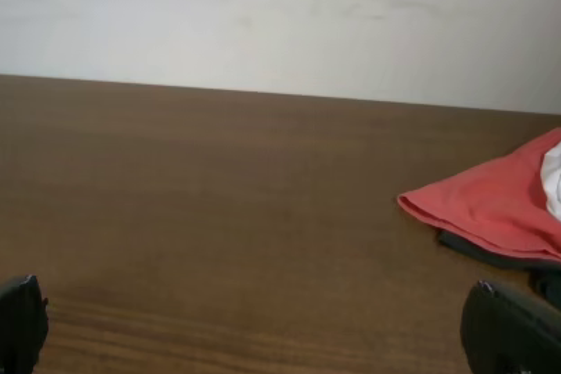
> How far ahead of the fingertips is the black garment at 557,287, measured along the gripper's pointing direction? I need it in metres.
0.175
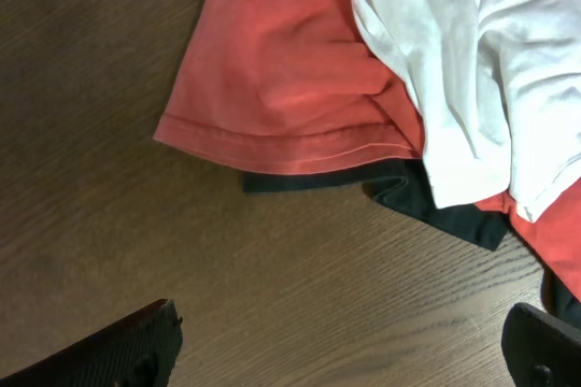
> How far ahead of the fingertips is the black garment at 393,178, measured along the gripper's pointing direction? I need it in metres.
0.109
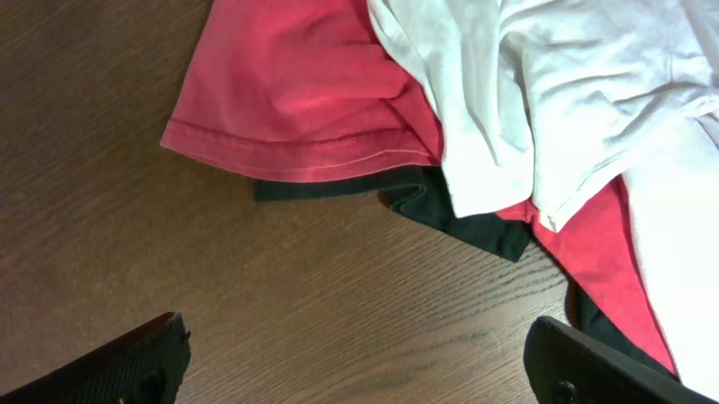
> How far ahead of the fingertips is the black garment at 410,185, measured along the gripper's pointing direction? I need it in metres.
0.103
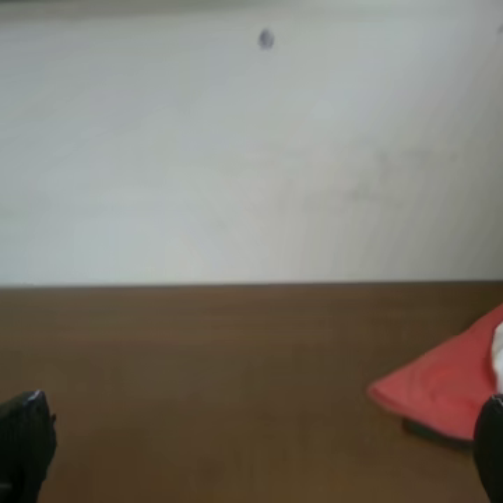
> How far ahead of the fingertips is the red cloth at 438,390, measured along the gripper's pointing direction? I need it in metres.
0.283
